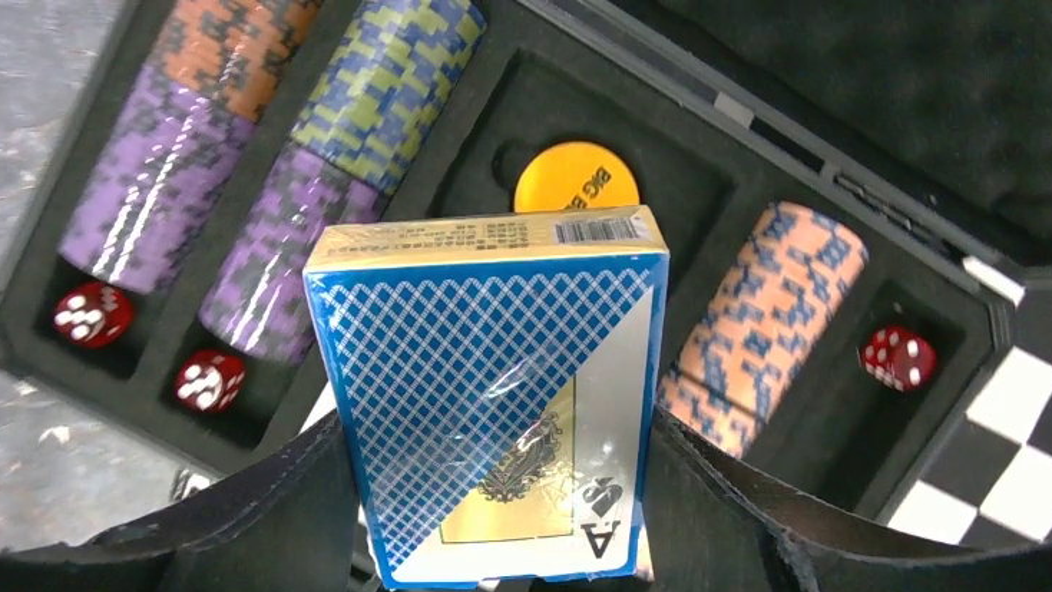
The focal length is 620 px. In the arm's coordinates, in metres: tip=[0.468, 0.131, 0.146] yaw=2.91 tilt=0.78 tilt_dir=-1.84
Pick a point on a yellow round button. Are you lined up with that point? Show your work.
Yellow round button: pixel (574, 175)
Where the gripper would land if lowered vertically: (501, 416)
Offset right in the picture ≈ 0.030 m
Offset up in the picture ≈ 0.070 m
Picture right, in the arm's axes = (cos(yaw), sin(yaw)) = (cos(2.91), sin(2.91)) = (-0.973, 0.230)
Picture up, in the arm's axes = (-sin(yaw), cos(yaw)) = (-0.230, -0.973)
Move = offset right × picture right + offset up × picture up = 0.030 × (-0.973, 0.230) + 0.070 × (-0.230, -0.973) = (-0.045, -0.061) m
Goal = tip + move = (0.468, 0.131) + (-0.045, -0.061) = (0.423, 0.070) m
Length of the move = √((-0.045)² + (-0.061)²) = 0.076 m
Lined up (within 0.02 m)? 0.076 ≥ 0.02, so no
